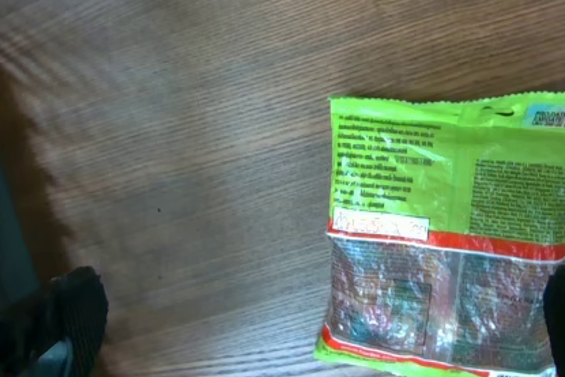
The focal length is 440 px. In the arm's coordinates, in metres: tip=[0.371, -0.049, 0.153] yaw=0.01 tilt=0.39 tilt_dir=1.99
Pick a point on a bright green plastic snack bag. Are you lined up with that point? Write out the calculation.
Bright green plastic snack bag: at (464, 176)
Going straight down, the gripper lands at: (368, 173)
Gap right in the image ≈ 0.048 m
Gap up in the image ≈ 0.001 m
Image right, in the arm's axes = (cos(yaw), sin(yaw)) = (cos(0.01), sin(0.01)) = (1.000, 0.010)
Image up, in the arm's axes = (-sin(yaw), cos(yaw)) = (-0.010, 1.000)
Move = gap right * image right + gap up * image up = 0.048 * (1.000, 0.010) + 0.001 * (-0.010, 1.000) = (0.048, 0.001) m
Target = tip + move = (0.371, -0.049) + (0.048, 0.001) = (0.419, -0.048) m
Distance to move = sqrt(0.048^2 + 0.001^2) = 0.048 m
Lined up (within 0.02 m)? 0.048 >= 0.02, so no
